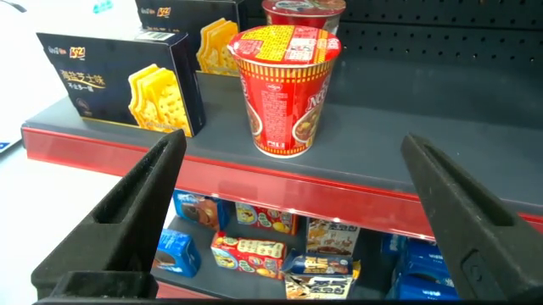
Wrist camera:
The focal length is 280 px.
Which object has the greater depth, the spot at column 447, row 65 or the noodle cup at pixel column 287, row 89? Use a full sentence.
In this photo, of the spot at column 447, row 65 and the noodle cup at pixel column 287, row 89, the more distant one is the spot at column 447, row 65.
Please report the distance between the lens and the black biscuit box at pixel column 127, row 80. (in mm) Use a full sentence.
The distance between the lens and the black biscuit box at pixel column 127, row 80 is 279 millimeters.
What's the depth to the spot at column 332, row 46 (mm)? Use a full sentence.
From the viewpoint of this photo, the spot at column 332, row 46 is 231 millimeters away.
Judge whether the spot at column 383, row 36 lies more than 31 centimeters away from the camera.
Yep.
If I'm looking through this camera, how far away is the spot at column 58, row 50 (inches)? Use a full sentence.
The distance between the lens and the spot at column 58, row 50 is 10.9 inches.
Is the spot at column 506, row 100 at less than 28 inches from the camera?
Yep.
